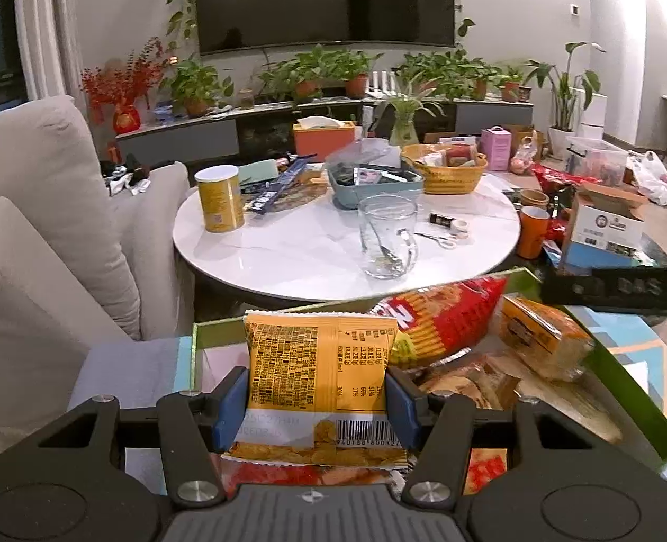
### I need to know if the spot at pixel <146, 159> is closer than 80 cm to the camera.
no

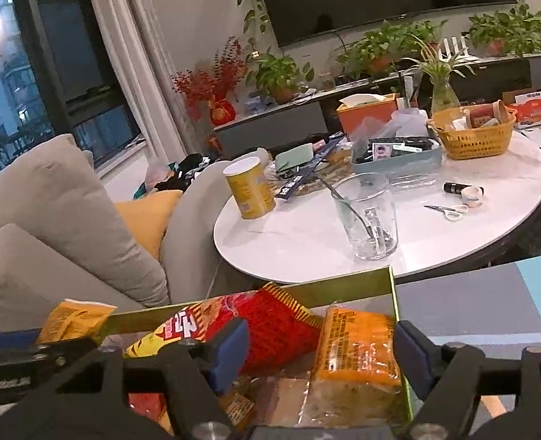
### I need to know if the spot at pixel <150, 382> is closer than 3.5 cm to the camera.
no

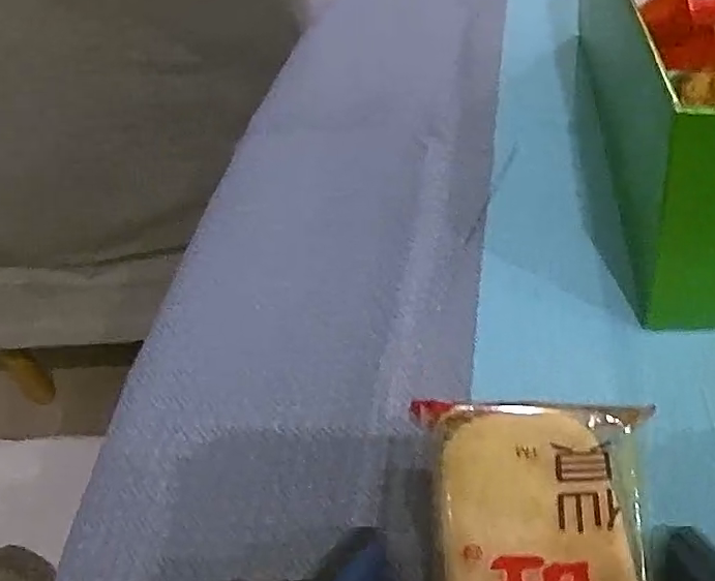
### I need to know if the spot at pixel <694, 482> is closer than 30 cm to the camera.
yes

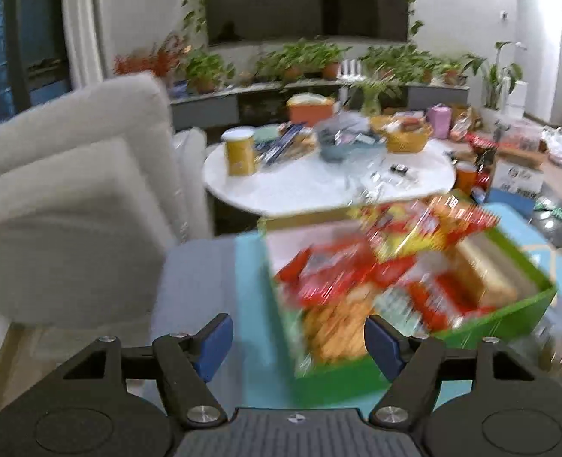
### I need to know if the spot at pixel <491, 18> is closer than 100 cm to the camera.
no

